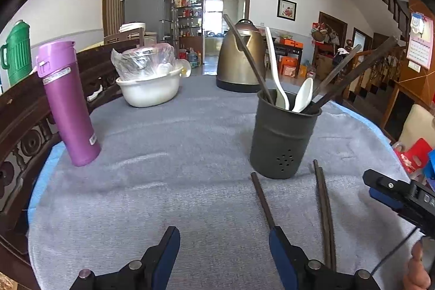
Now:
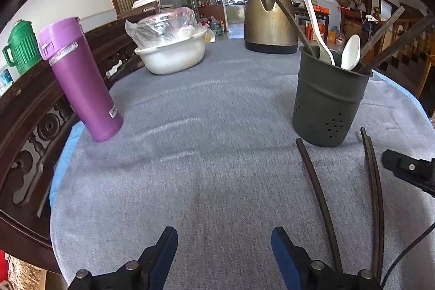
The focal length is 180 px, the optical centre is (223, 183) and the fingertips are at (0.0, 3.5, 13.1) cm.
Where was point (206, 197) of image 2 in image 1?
[171, 222]
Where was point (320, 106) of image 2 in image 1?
[273, 144]
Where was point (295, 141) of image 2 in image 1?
[251, 175]
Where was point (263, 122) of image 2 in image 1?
[223, 158]
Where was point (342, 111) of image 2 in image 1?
[291, 148]
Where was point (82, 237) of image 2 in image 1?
[59, 252]
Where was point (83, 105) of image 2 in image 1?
[67, 129]
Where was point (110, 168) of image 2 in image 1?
[87, 192]
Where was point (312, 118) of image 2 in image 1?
[266, 154]
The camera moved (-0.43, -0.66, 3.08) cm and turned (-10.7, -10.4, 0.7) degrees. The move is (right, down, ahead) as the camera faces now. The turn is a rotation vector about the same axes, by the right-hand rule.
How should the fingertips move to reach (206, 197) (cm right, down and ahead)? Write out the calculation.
Same point in image 1: (171, 222)
Lens distortion: too large to triangulate
Depth ≈ 17.0 cm
Right of the camera = (x - centre x) · depth / focal length = (206 - 223) · 17.0 / 180 = -1.6 cm
Down from the camera = (y - centre y) · depth / focal length = (197 - 183) · 17.0 / 180 = 1.3 cm
From the fingertips = (right, down, depth) - fingertips = (-1.6, 1.3, 17.0) - (0.0, 3.5, 13.1) = (-1.6, -2.2, 3.9) cm
Between the fingers? no
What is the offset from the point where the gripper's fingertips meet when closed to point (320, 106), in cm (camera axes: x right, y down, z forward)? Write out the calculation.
Same point in image 1: (273, 144)
Lens distortion: too large to triangulate
Depth ≈ 14.9 cm
Right of the camera ≈ 9.7 cm
Down from the camera ≈ -7.6 cm
From the fingertips = (right, down, depth) - fingertips = (9.7, -7.6, 14.9) - (0.0, 3.5, 13.1) = (9.7, -11.1, 1.8) cm
Between the fingers? no
